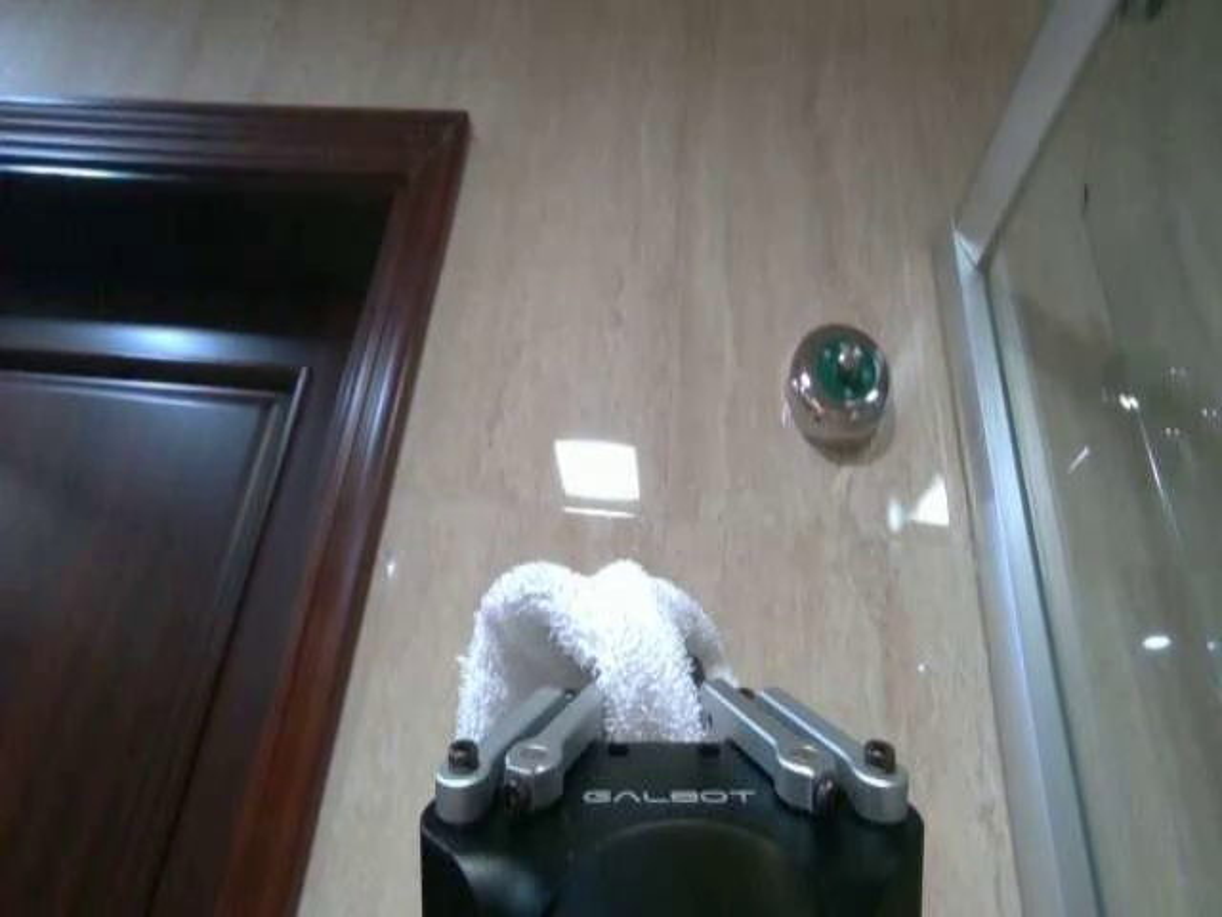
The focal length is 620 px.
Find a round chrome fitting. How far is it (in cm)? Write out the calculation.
Pixel: (837, 375)
Edge pixels: (787, 383), (888, 390)
Size in pixels = √((888 - 787)² + (390 - 383)²) = 101 px
Physical size ≈ 8.9 cm
Depth = focal length · physical size / size in pixels = 620 · 8.9 / 101 = 54.6 cm
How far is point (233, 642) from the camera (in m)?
0.627
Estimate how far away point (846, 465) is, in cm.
55.0
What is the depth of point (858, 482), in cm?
54.1
